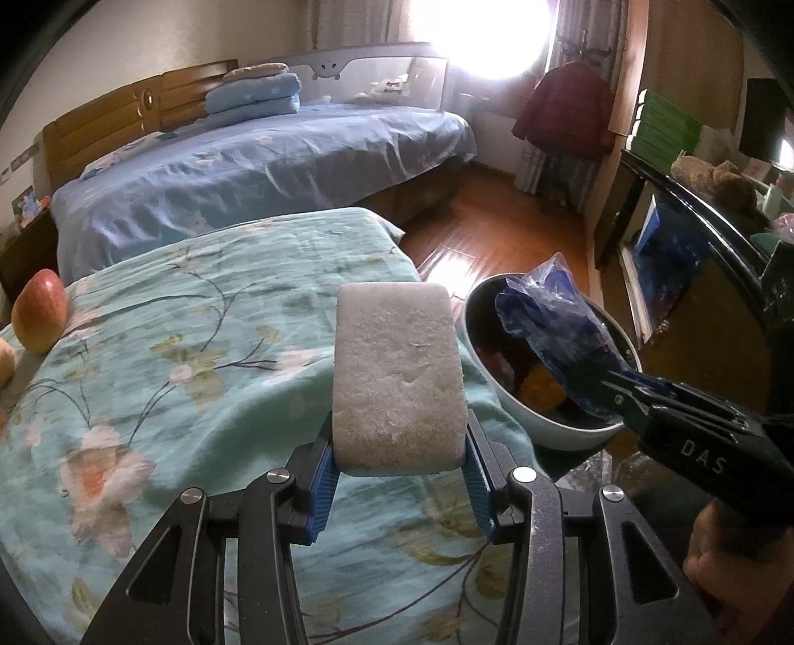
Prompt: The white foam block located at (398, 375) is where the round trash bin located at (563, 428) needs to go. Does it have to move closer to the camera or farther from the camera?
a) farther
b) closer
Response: b

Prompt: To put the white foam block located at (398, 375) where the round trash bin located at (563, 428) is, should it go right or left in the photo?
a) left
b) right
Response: b

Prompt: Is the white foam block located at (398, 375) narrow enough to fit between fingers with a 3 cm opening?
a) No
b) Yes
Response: a

